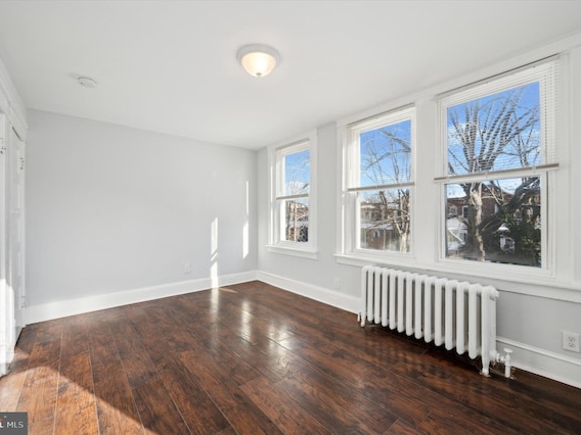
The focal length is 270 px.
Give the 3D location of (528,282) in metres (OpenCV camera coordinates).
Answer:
(1.83, 0.50, 2.12)

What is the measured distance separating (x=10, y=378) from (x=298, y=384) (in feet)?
7.03

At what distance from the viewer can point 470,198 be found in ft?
8.26

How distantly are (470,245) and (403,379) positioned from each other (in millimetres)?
1353

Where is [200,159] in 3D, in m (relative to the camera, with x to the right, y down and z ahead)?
(-1.47, -0.94, 4.35)

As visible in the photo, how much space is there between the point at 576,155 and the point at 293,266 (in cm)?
328

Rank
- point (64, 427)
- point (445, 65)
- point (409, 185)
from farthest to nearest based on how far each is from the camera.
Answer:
point (409, 185)
point (445, 65)
point (64, 427)

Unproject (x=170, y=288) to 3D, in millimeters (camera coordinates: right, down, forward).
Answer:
(-1804, 1063, 3972)

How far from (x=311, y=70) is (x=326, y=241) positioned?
2.14 meters

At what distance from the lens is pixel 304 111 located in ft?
10.8

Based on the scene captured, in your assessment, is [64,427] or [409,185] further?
[409,185]

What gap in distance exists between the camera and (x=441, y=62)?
89.9 inches

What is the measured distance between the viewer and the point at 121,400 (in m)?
1.73

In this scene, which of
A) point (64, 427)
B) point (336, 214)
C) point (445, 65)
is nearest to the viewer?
point (64, 427)

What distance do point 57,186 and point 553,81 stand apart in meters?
4.94

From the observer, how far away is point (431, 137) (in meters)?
2.70

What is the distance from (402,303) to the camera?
263 centimetres

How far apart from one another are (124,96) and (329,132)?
2464 millimetres

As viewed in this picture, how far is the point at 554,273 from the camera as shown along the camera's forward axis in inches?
81.5

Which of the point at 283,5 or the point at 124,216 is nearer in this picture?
the point at 283,5

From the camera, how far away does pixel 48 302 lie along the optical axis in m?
3.07

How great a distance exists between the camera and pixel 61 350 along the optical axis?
237 cm
